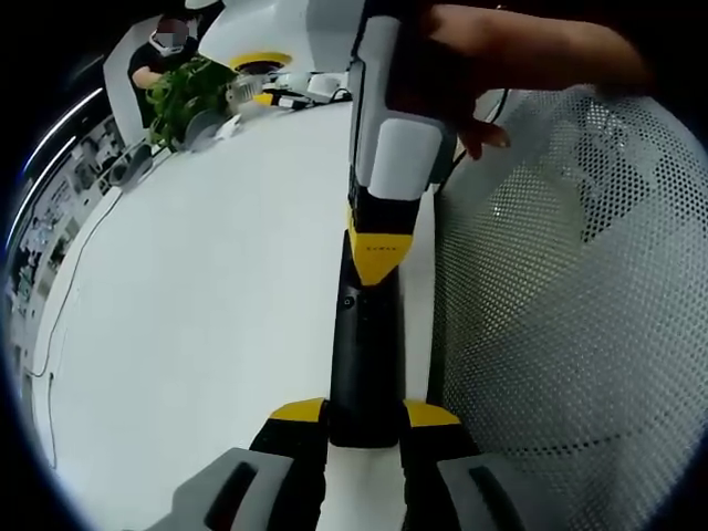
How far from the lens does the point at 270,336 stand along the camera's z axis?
144 mm

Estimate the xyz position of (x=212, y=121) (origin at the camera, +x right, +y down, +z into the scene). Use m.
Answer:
(-0.341, -0.361, 0.345)

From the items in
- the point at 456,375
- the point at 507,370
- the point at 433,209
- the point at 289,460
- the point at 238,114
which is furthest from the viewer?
the point at 238,114

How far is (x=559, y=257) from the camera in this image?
0.283 feet

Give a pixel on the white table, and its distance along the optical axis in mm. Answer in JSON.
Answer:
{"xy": [198, 288], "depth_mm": 167}

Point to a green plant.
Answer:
(183, 94)

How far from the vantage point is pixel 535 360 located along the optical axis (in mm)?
85

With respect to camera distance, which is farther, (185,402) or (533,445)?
(185,402)

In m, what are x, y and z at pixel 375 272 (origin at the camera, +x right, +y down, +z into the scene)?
(0.006, -0.005, 0.126)

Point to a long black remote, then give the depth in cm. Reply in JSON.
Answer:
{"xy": [363, 349], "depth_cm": 12.6}

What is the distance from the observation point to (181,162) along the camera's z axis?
345mm

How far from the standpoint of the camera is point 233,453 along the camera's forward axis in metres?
0.049

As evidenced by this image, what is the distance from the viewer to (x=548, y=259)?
9.3 cm

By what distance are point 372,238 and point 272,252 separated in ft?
0.365

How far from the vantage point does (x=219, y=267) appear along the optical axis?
7.00 inches

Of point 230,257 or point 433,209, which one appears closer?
point 230,257

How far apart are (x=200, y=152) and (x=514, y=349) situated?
0.597m

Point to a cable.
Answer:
[71, 283]

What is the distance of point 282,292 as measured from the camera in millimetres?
162

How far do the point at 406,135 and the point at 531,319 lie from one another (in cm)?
10.1

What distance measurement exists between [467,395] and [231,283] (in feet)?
0.613
